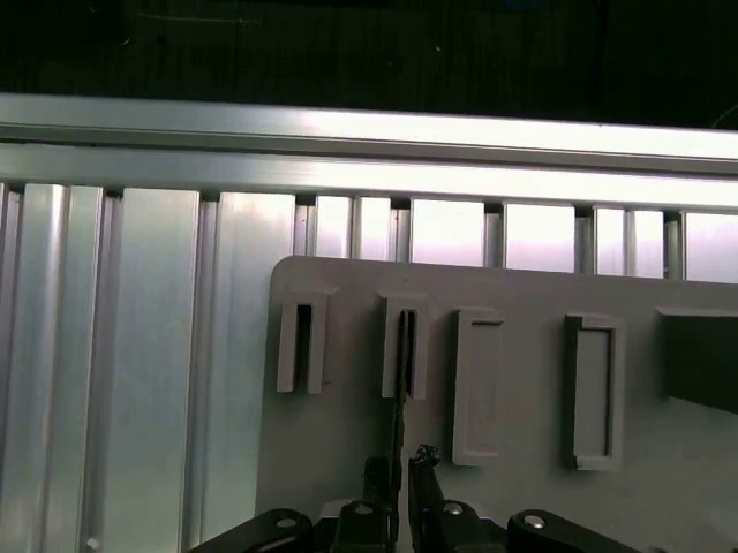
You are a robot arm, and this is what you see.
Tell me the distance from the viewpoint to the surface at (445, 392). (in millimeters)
181 mm.
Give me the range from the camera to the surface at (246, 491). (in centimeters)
18.1 cm.
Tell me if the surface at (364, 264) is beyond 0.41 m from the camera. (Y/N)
N.
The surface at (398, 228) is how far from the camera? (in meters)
0.193 m.
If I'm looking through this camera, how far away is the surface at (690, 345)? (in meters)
0.171 m.
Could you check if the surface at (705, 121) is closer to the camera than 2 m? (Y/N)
Y.
